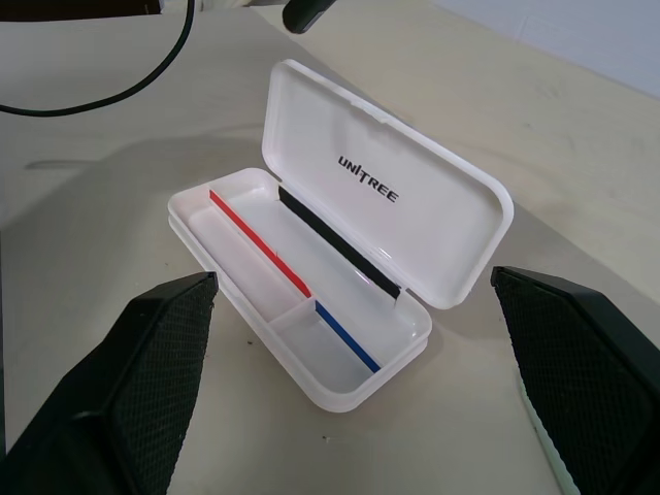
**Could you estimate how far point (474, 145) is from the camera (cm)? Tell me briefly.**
Maybe 46.1 cm.

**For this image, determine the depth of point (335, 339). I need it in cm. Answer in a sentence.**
The camera is 25.7 cm from point (335, 339).

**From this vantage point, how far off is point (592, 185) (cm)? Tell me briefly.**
Maybe 42.3 cm.

